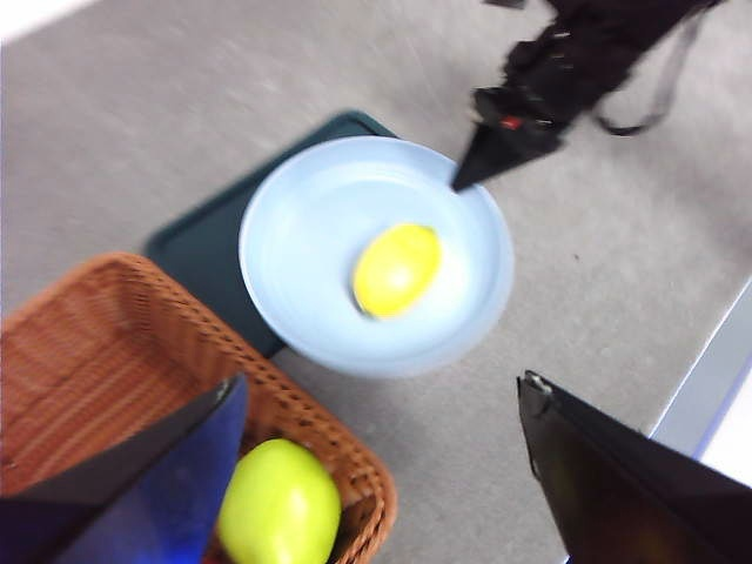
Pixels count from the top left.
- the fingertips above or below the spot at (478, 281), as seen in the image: below
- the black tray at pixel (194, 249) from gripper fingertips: 39.8cm
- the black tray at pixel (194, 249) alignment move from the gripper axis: left by 17.3cm, then down by 7.0cm
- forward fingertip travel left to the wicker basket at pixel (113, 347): 26.8cm
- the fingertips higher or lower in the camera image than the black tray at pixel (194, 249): lower
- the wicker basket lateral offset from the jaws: left by 21.7cm
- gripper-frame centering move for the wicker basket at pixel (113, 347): left by 21.7cm, then down by 12.7cm
